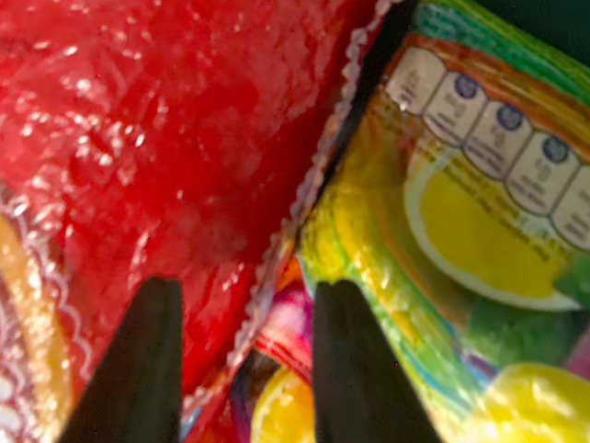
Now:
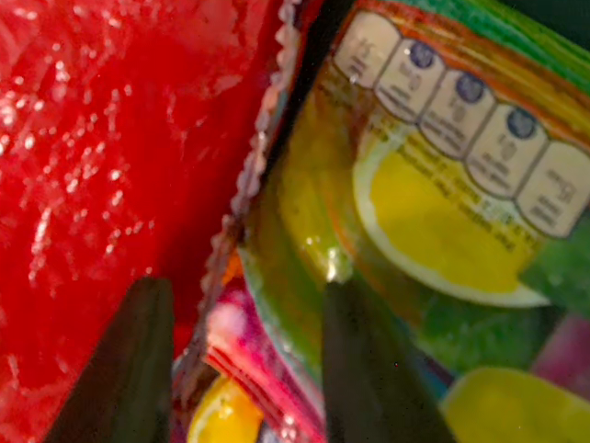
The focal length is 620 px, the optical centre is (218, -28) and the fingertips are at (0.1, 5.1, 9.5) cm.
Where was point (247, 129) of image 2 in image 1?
[310, 150]
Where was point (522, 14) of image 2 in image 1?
[556, 50]
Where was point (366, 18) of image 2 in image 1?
[415, 53]
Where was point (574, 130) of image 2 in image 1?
out of view
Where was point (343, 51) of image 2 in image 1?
[394, 81]
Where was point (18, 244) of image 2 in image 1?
[120, 259]
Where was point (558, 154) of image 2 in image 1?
[588, 177]
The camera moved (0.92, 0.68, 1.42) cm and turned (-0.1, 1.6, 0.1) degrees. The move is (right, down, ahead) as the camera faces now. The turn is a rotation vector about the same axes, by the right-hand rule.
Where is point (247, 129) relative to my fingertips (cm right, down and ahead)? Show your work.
Match in image 1: (310, 150)
Lens distortion: small
Corrected for the turn = (310, 150) rotated by (0.1, -1.6, -0.1) degrees = (293, 148)
Parallax in x = 293 - 247 = 46 px
Pixels from centre = 293 - 218 = 75 px
Depth = (focal length × move right - pixels from centre × move ahead) / parallax = (620 × 0.92 - 75 × 1.42) / 46 = (570.4 - 106.5) / 46 = 463.9 / 46 = 10.1 cm
Right of the camera ≈ 0.5 cm
Down from the camera ≈ 2.4 cm
Offset = (right, down, depth) - fingertips = (0.5, 2.4, 10.1) - (0.1, 5.1, 9.5) = (0.4, -2.7, 0.6) cm
Between the fingers? no
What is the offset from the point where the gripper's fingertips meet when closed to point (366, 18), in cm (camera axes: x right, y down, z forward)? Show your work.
Match in image 1: (415, 53)
Lens distortion: small, but non-square pixels can throw off triangulation
Depth by eye ≈ 10.4 cm
Right of the camera = (x - centre x) × depth / focal length = (366 - 218) × 10.4 / 620 = 2.5 cm
Down from the camera = (y - centre y) × depth / focal length = (18 - (-28)) × 10.4 / 620 = 0.8 cm
Offset = (right, down, depth) - fingertips = (2.5, 0.8, 10.4) - (0.1, 5.1, 9.5) = (2.4, -4.3, 0.9) cm
Between the fingers? no
